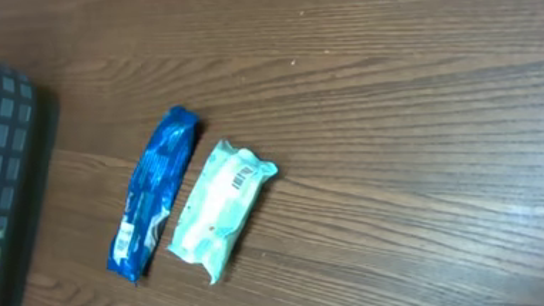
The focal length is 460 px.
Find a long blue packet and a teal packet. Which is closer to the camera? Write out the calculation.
Long blue packet: pixel (158, 172), depth: about 49.0 cm
Teal packet: pixel (234, 177), depth: about 44.0 cm
Depths: 44.0 < 49.0
Closer: teal packet
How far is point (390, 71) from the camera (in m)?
0.420
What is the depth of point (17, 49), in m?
0.691
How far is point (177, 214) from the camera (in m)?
0.504
